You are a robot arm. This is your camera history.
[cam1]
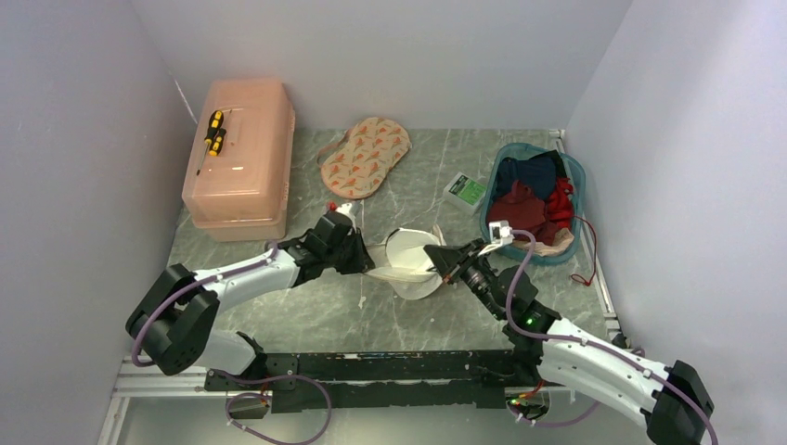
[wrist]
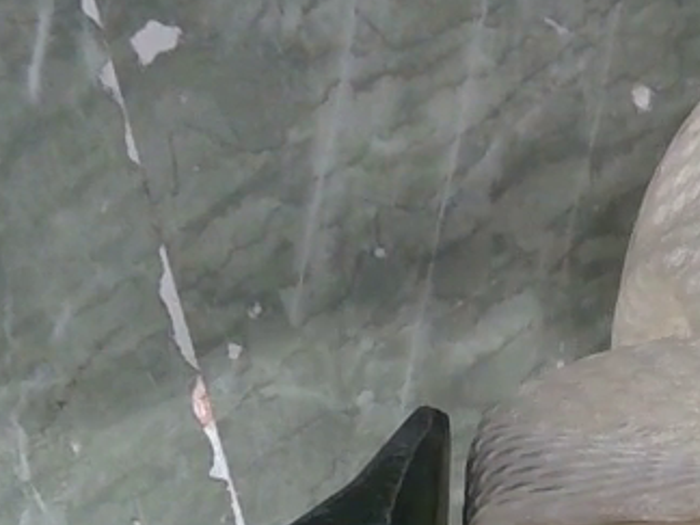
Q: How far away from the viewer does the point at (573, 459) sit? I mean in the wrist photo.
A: 9.7 centimeters
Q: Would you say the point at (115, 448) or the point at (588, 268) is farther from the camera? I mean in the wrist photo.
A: the point at (588, 268)
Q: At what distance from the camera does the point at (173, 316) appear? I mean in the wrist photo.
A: 18.6 centimeters
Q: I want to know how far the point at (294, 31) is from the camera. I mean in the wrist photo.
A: 18.4 centimeters
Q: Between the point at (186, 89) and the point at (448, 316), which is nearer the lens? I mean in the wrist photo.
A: the point at (186, 89)
